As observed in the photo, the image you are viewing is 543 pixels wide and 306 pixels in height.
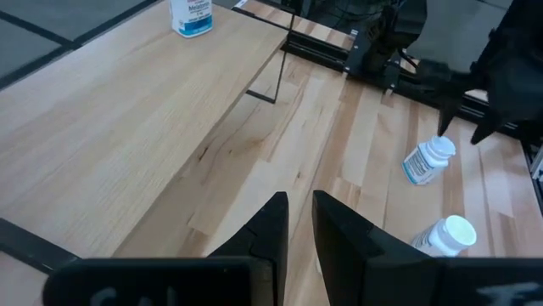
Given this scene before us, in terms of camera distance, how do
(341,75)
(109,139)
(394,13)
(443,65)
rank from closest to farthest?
(109,139) < (443,65) < (394,13) < (341,75)

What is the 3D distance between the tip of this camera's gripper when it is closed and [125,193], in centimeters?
17.6

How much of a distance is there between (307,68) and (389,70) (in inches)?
7.58

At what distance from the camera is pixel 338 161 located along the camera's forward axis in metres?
0.480

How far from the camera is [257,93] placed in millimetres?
554

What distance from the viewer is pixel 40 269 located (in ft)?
0.514

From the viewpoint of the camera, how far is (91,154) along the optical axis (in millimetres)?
241

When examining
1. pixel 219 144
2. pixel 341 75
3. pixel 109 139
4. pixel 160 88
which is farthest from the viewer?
pixel 341 75

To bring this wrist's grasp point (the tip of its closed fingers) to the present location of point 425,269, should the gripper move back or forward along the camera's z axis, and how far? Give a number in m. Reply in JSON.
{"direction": "back", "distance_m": 0.071}

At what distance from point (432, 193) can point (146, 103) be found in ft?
1.514

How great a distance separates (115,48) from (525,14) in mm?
469

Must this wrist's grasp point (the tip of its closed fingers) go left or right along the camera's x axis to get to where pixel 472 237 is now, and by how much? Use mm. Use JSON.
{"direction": "right", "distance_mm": 230}

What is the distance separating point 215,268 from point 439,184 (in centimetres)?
54.5

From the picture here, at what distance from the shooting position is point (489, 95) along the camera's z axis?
329 millimetres

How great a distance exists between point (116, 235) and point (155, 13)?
331 mm

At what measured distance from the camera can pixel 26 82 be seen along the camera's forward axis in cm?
27.8

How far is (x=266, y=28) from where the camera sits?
1.392ft

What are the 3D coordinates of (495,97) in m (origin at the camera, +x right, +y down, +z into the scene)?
(0.258, -0.068, 0.318)

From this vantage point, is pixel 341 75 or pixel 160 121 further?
pixel 341 75

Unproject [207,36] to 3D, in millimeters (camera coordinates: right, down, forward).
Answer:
(-93, -165, 381)

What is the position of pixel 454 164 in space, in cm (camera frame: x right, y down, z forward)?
(34.6, 1.7, 52.3)

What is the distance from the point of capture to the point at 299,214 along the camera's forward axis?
0.404 meters

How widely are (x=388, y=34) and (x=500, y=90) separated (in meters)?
0.278

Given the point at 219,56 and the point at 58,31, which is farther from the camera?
the point at 58,31

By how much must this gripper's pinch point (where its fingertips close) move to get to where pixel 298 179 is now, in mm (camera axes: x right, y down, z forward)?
(29, 19, 332)

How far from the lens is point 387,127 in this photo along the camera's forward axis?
0.557 metres
